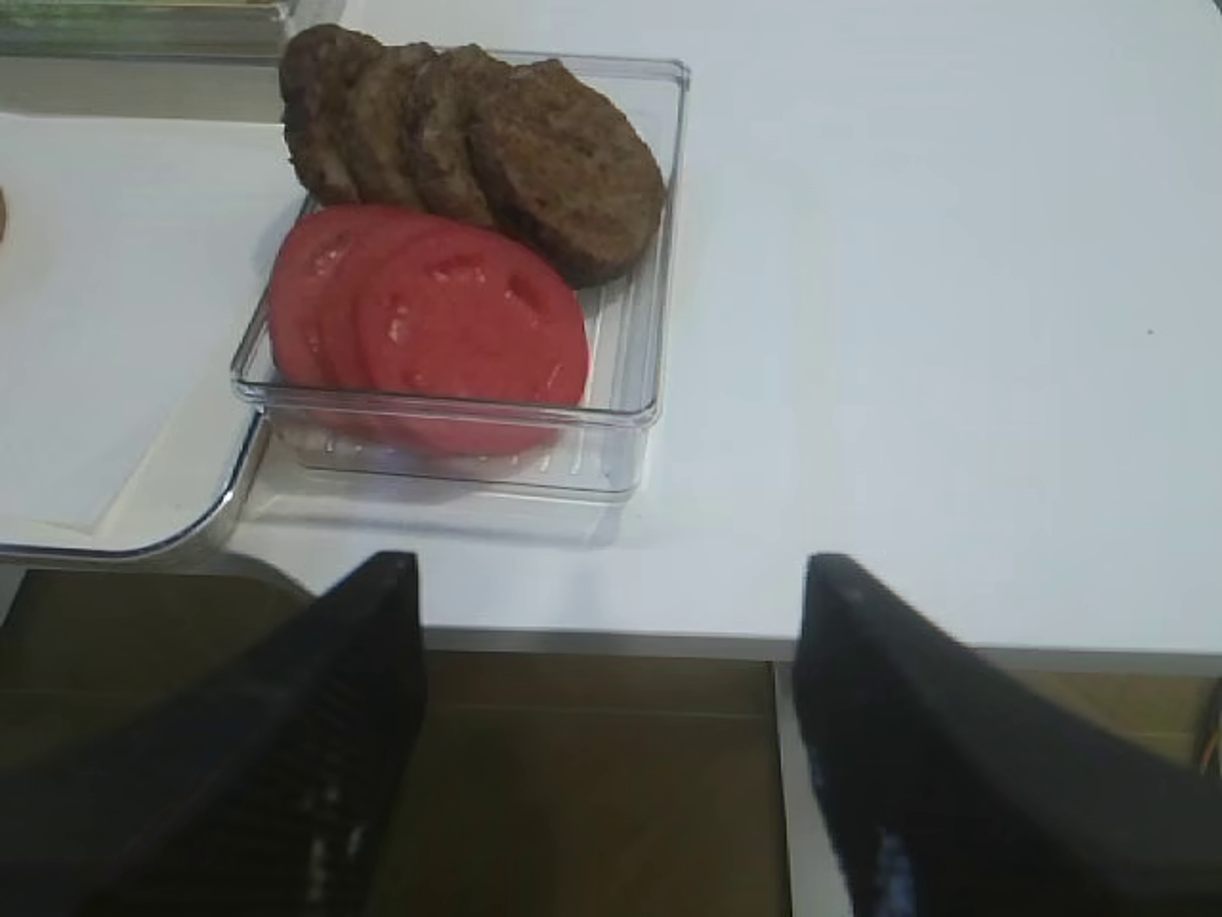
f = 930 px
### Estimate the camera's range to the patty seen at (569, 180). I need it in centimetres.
35.7 centimetres

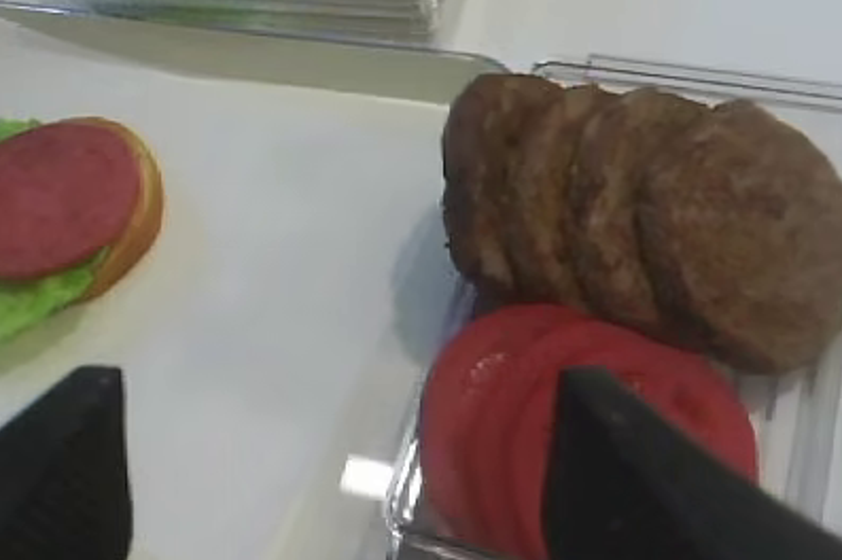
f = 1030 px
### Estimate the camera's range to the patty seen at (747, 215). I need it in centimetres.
34.6 centimetres

